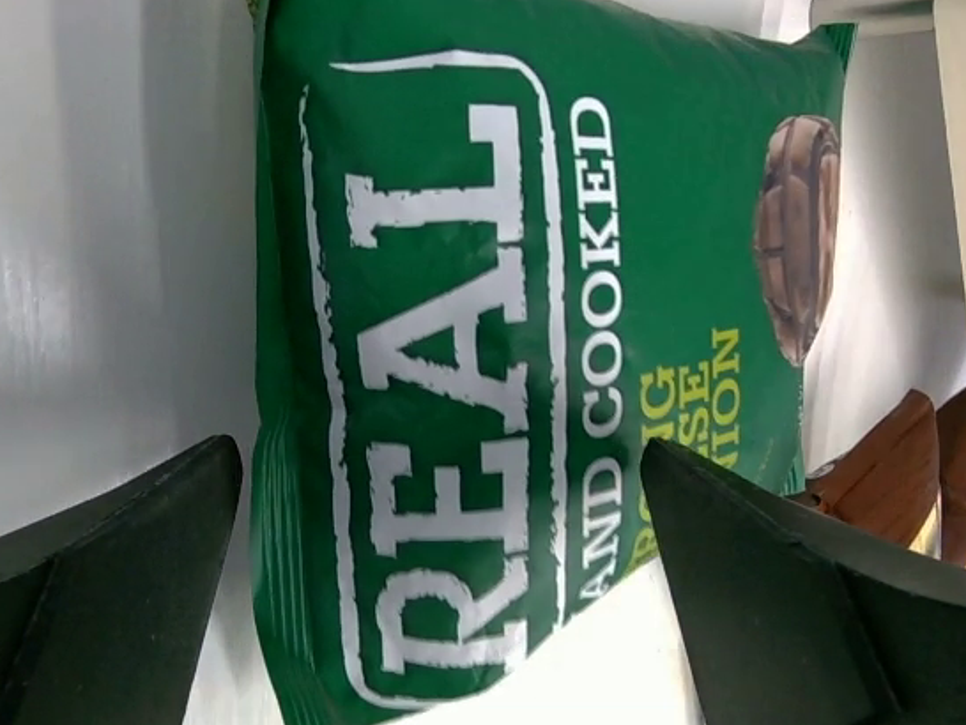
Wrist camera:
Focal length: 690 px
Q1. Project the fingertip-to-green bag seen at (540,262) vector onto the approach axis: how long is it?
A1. ~0.7 inches

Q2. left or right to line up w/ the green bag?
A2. Right

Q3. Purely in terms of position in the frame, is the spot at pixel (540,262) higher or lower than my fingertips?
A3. Higher

